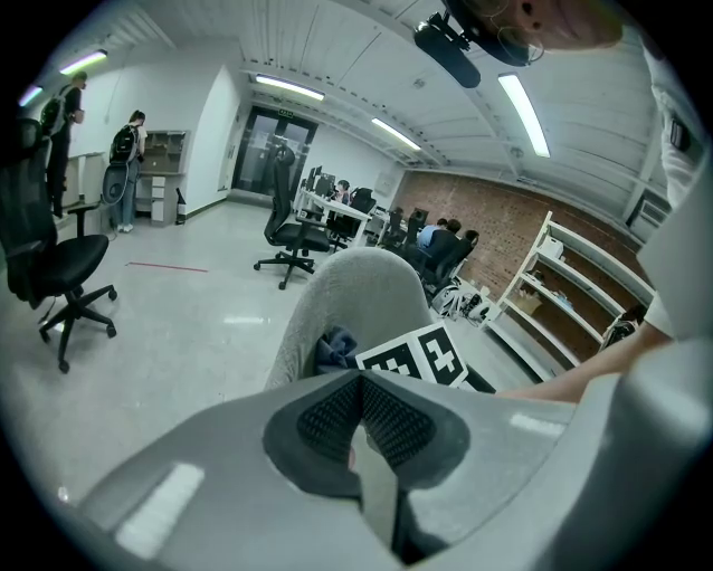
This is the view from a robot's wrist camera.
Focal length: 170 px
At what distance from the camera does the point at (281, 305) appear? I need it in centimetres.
approximately 120.5 centimetres

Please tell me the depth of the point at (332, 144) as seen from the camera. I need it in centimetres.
approximately 382.9 centimetres

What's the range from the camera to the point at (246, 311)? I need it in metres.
approximately 1.022 metres

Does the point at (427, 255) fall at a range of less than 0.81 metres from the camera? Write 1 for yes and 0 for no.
0

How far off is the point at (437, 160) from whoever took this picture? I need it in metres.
approximately 3.384 metres

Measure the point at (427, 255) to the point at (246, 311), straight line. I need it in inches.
approximately 77.8 inches

